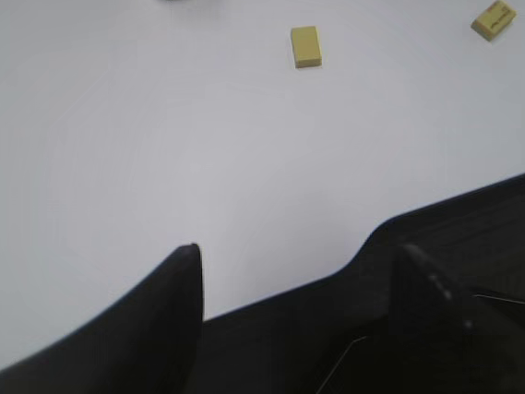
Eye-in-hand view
(1) Lateral shift needed to align the end effector with the yellow eraser at (304, 38)?
Solution: Right 1.2 centimeters
(2) Tell me the distance between the camera and the yellow eraser at (304, 38).
Solution: About 37.9 centimeters
(3) Vertical misalignment, gripper frame, to the yellow eraser at (304, 38): how much and which way?
Solution: Up 2.9 centimeters
